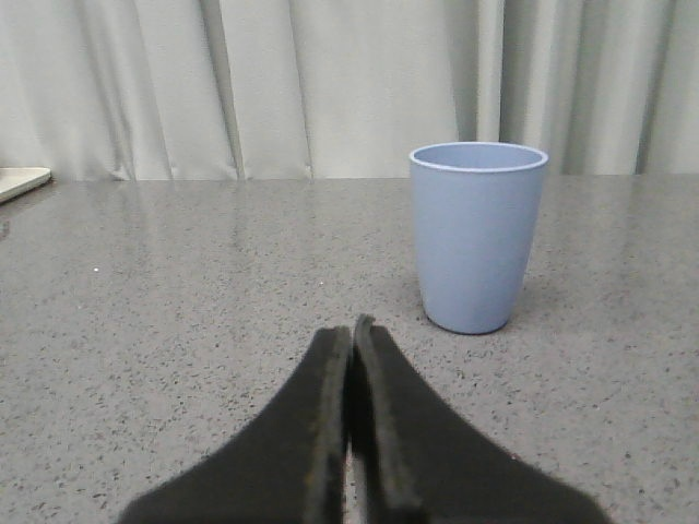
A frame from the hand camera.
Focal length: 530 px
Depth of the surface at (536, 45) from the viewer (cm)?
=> In camera coordinates, the surface at (536, 45) has a depth of 64.7 centimetres.
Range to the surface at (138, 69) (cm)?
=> The distance between the lens and the surface at (138, 69) is 64.8 centimetres.
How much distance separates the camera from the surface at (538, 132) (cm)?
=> The camera sees the surface at (538, 132) at a depth of 67.7 centimetres.
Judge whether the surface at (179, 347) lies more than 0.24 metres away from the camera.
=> yes
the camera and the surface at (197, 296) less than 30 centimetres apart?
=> no
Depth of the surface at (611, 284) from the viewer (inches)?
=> The distance between the lens and the surface at (611, 284) is 15.3 inches.
